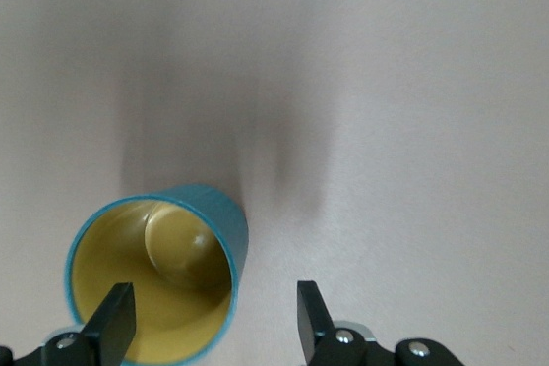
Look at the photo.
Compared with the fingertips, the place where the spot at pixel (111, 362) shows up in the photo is lower.
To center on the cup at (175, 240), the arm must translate left.
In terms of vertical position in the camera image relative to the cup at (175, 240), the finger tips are further down.
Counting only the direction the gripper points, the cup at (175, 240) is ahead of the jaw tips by 8.6 cm.
